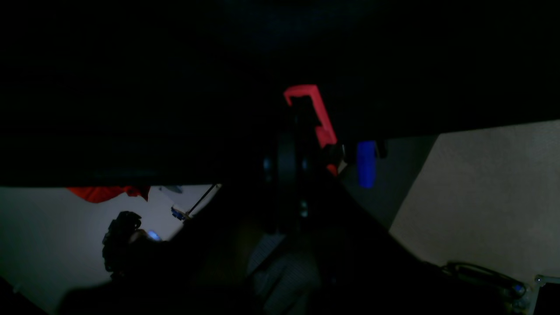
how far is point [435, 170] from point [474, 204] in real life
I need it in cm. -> ~25.3 centimetres.
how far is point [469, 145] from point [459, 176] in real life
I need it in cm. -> ~18.8 centimetres.
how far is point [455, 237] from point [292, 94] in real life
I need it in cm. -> ~163.5 centimetres.
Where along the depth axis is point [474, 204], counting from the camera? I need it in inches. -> ~45.4 inches.
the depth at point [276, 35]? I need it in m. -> ~0.141 metres.
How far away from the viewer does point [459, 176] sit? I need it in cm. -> ~110.8 centimetres.
